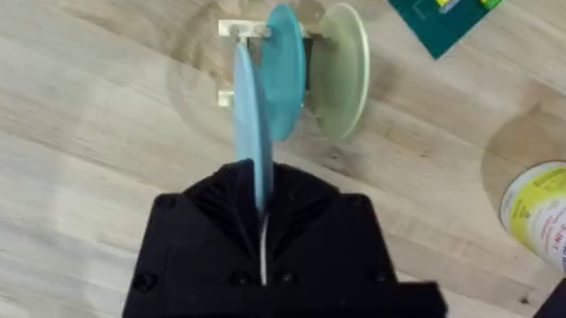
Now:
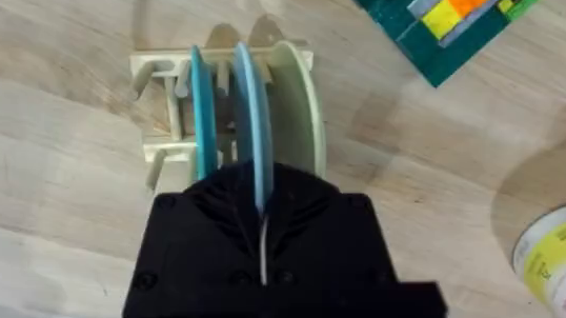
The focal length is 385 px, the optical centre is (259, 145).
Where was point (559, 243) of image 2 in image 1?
[535, 189]
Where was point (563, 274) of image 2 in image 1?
[539, 209]
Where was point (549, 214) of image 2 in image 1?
[526, 172]
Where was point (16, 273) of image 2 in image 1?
[95, 206]
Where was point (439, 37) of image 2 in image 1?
[441, 4]
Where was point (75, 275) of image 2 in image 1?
[143, 210]
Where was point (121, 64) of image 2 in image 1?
[207, 28]
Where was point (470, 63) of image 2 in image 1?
[461, 42]
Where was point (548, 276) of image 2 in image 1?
[528, 215]
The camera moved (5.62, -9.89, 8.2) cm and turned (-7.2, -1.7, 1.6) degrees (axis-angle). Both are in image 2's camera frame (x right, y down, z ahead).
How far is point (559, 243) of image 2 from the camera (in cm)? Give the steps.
Match in image 1: (535, 189)
Lens distortion: small
Corrected for the turn = (535, 189) rotated by (7.2, 1.7, -1.6) degrees = (552, 133)
Disparity in y = 133 - 243 = -110 px
Pixels from centre = 133 - 145 = -12 px
Depth = (focal length · move down - pixels from centre · move ahead) / disparity = (385 · (-9.89) - (-12) · 8.2) / (-110) = (-3807.65 - (-98.4)) / (-110) = -3709.25 / (-110) = 33.7 cm
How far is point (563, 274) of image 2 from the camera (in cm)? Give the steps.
Match in image 1: (539, 209)
Lens distortion: small
Corrected for the turn = (539, 209) rotated by (7.2, 1.7, -1.6) degrees = (554, 153)
Disparity in y = 153 - 274 = -121 px
Pixels from centre = 153 - 145 = 8 px
Depth = (focal length · move down - pixels from centre · move ahead) / disparity = (385 · (-9.89) - 8 · 8.2) / (-121) = (-3807.65 - 65.6) / (-121) = -3873.25 / (-121) = 32.0 cm
